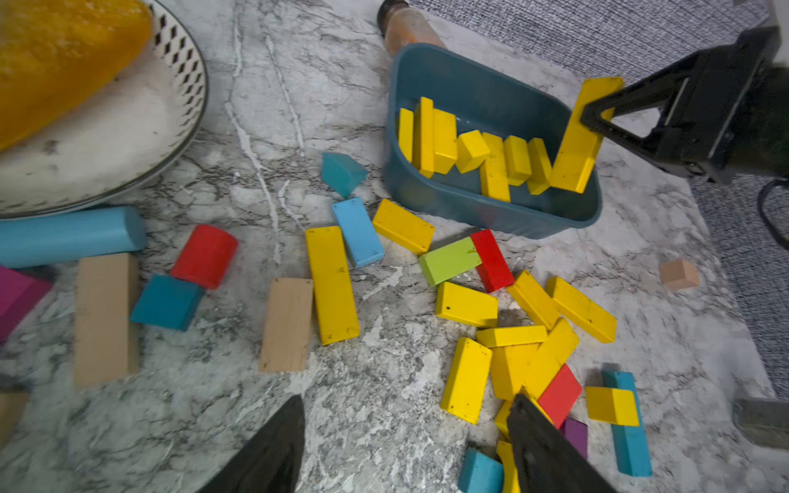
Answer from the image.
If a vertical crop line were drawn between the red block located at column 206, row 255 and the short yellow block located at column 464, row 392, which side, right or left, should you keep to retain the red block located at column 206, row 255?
left

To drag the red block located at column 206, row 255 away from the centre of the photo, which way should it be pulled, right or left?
left

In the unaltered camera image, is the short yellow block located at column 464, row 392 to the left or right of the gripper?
right

